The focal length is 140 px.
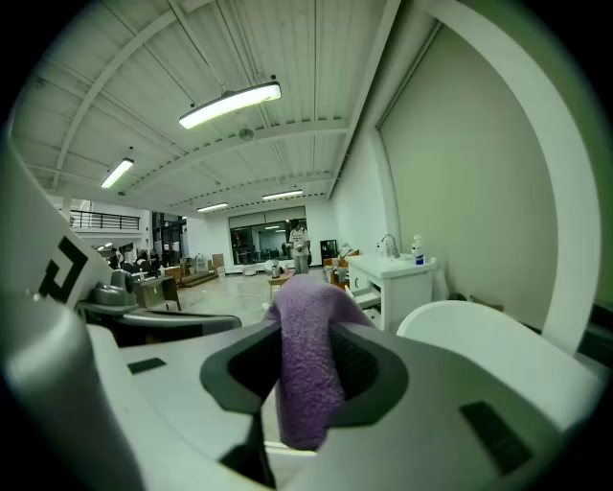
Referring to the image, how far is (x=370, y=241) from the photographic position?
2.213 metres

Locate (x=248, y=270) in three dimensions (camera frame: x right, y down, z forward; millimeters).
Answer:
(-2184, 826, 5029)

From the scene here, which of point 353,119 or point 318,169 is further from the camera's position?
point 318,169

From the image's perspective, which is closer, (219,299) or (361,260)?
(361,260)

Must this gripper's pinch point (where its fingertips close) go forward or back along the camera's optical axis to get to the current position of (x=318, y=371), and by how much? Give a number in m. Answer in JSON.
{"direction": "back", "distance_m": 0.040}

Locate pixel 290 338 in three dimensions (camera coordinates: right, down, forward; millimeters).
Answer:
(-11, 54, 80)

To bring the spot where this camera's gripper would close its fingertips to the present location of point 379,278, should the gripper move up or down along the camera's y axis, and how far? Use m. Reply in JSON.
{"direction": "down", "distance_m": 0.170}

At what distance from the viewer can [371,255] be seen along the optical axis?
1847 mm

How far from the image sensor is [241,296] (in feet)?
9.862

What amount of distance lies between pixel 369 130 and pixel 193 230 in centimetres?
627.2

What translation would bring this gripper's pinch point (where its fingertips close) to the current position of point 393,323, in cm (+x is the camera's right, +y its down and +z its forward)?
(65.6, 52.7, 84.6)

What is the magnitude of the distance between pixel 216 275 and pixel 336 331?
6.080 m

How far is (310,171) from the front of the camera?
3.530 m

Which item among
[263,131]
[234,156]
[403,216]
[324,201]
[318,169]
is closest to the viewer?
[403,216]

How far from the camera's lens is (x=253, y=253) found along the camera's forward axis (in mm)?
4957

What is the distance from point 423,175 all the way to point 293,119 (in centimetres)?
192.3

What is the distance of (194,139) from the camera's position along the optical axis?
5.346 feet

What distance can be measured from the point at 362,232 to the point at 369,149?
137.4 cm

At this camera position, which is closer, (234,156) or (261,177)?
(234,156)

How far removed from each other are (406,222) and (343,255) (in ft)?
5.925

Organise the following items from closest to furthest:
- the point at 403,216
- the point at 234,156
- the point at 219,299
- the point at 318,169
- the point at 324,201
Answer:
the point at 403,216 → the point at 234,156 → the point at 219,299 → the point at 318,169 → the point at 324,201

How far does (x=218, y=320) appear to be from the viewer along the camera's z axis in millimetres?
110

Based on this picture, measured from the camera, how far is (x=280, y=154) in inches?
102.74

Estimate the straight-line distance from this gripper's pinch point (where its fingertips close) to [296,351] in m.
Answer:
0.033

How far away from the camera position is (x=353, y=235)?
305.3 centimetres

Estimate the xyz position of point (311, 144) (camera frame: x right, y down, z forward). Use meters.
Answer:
(0.059, -1.968, 2.410)

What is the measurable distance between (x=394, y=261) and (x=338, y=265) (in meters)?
2.160
